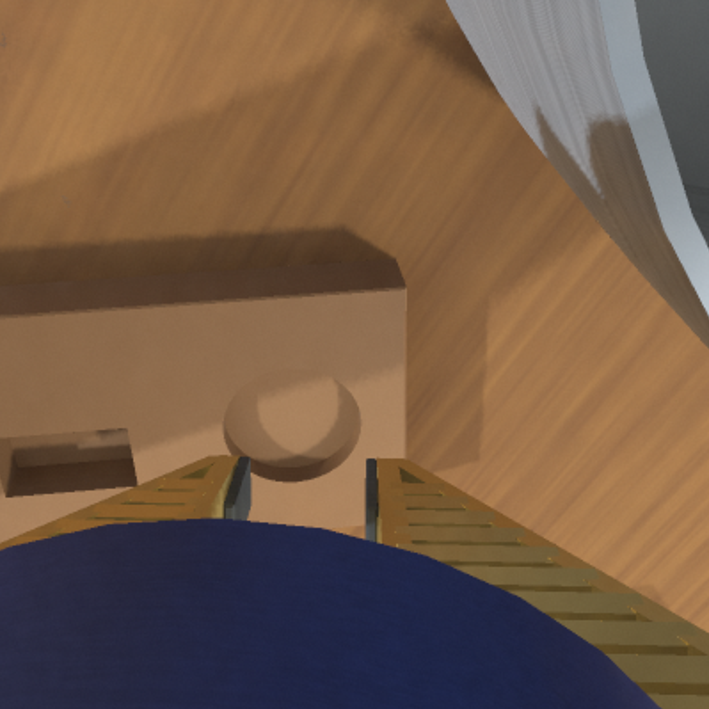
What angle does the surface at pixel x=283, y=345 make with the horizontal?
About 0 degrees
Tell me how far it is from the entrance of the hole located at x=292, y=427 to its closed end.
About 6 mm
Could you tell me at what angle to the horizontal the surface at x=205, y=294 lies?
About 88 degrees
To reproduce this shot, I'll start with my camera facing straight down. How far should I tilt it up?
About 31 degrees
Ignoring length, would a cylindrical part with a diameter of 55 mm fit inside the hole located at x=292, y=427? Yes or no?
No
